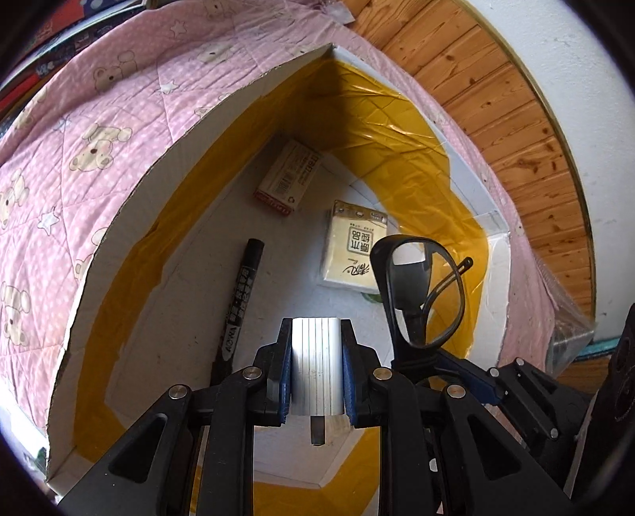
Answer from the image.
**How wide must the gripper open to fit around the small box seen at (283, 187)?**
Approximately 3.7 cm.

